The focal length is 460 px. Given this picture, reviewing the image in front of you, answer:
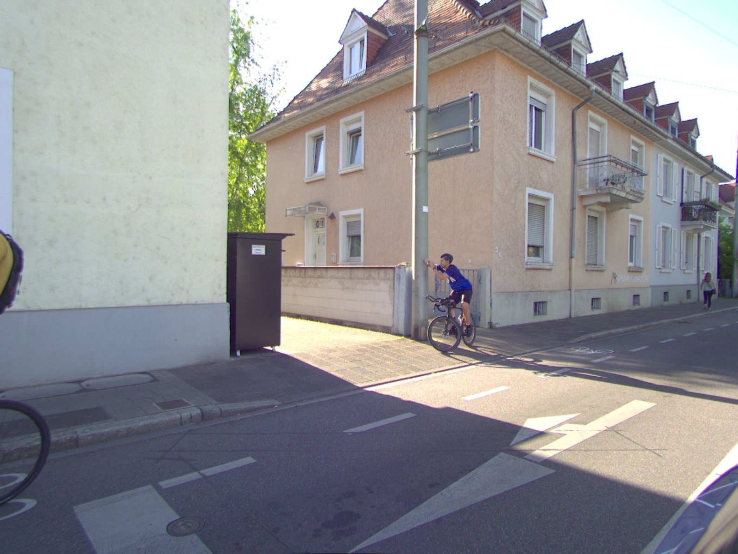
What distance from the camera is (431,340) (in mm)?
9108

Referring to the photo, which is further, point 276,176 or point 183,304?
point 276,176

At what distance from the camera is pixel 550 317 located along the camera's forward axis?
14.5 metres

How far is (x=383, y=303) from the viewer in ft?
34.3

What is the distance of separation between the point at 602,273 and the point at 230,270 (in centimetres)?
1456

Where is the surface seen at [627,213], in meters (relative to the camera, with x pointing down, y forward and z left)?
(-2.42, 18.80, -10.18)

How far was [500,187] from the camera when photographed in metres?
12.5

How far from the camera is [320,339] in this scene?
357 inches

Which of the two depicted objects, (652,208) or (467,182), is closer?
(467,182)

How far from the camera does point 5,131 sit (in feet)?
16.8

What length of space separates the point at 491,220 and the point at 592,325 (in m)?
3.98

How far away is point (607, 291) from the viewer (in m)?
17.5

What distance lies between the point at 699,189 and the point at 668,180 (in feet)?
15.2

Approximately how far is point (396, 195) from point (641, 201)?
11715mm

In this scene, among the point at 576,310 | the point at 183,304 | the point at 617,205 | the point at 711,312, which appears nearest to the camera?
the point at 183,304

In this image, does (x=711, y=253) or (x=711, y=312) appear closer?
(x=711, y=312)

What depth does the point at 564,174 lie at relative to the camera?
49.1ft

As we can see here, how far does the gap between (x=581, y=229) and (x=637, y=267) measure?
5.21 m

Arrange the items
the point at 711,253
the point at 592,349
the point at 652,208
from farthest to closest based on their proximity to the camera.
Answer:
the point at 711,253, the point at 652,208, the point at 592,349

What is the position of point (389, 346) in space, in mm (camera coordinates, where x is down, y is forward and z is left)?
(1266, 8688, -379)

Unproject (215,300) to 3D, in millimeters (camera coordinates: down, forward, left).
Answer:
(347, 6973, 2392)

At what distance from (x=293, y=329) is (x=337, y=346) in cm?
217

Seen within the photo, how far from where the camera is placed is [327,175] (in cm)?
1740
